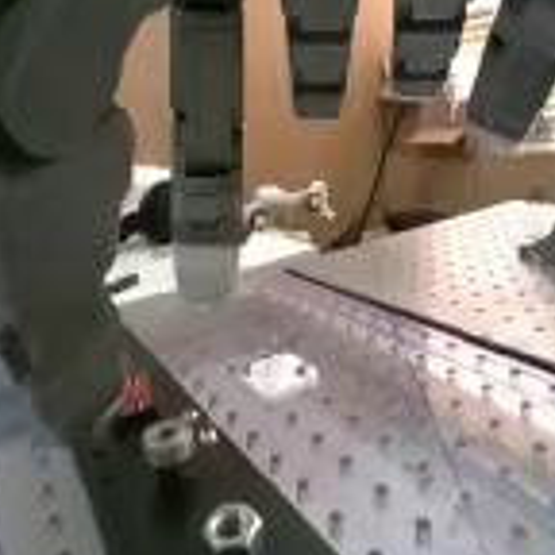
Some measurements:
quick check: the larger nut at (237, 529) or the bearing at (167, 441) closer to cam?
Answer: the larger nut
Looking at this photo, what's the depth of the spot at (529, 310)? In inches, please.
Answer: about 15.4 inches
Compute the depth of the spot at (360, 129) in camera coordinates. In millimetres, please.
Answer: about 3398 millimetres
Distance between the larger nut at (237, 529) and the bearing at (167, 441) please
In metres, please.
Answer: about 0.061 metres
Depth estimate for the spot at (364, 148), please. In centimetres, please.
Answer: about 342.6 centimetres
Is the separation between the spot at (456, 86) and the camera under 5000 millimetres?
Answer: yes
